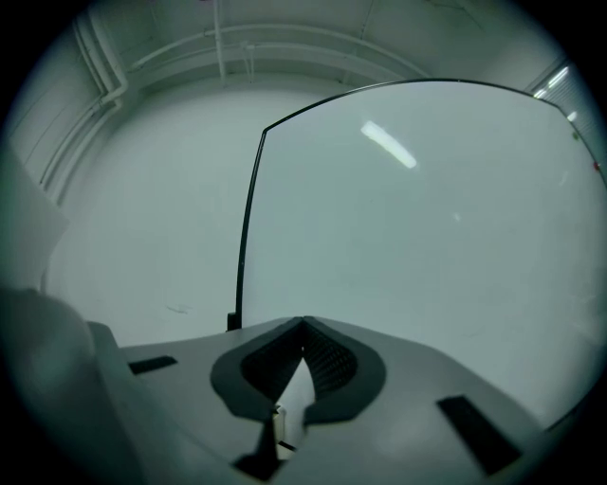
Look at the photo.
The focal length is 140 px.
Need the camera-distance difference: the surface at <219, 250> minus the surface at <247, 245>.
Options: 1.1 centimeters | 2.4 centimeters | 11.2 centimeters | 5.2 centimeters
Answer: 11.2 centimeters
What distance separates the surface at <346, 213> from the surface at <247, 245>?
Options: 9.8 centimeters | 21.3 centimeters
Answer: 21.3 centimeters
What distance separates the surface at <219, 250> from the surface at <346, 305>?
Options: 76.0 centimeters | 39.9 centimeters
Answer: 39.9 centimeters
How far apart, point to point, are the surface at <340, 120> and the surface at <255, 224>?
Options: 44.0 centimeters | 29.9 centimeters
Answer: 29.9 centimeters
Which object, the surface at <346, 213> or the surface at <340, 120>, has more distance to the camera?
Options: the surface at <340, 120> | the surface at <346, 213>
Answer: the surface at <340, 120>
